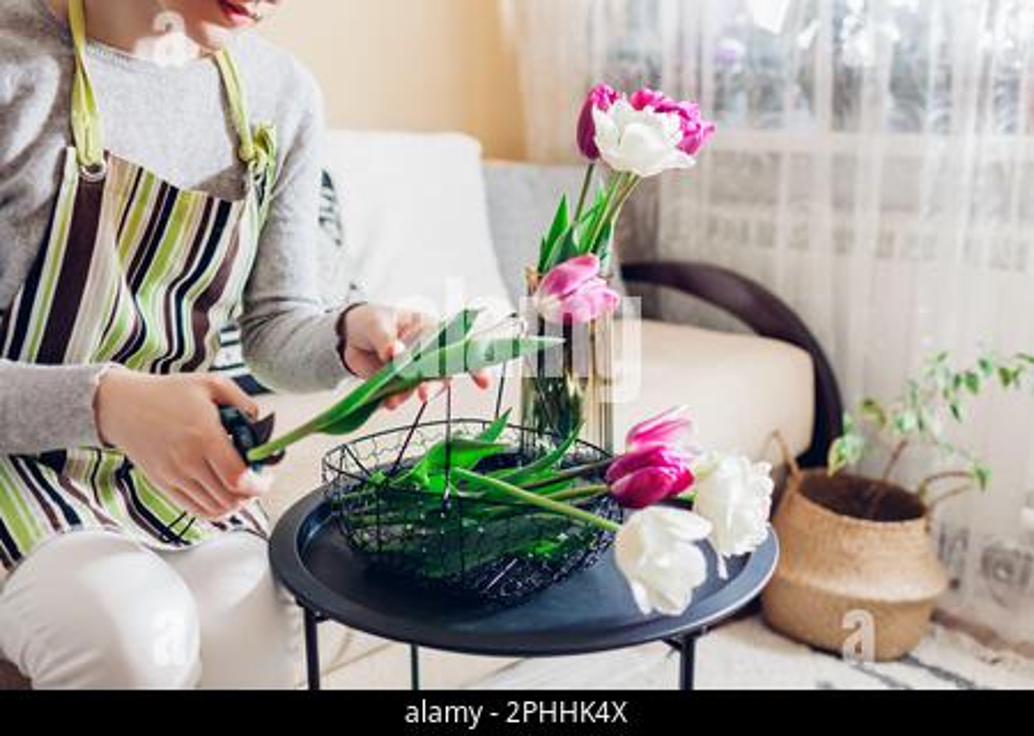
Camera distance of the glass vase at pixel (x=570, y=378)? Reply in plain English. That's 1.52m.
What's the range from the camera to the black metal basket at pixel (x=460, y=520)? Reply in plain English. The camera is 1.36m from the black metal basket at pixel (x=460, y=520).
camera to the wicker basket at pixel (x=853, y=566) distance pls
Reply in plain English. Estimated at 2.31m.
Estimate depth: the spot at pixel (x=70, y=10). Reply in plain English. 1.50m, roughly.
Which has more distance from the camera: the spot at pixel (x=72, y=566) or the spot at pixel (x=1032, y=449)? Reply in plain English. I think the spot at pixel (x=1032, y=449).
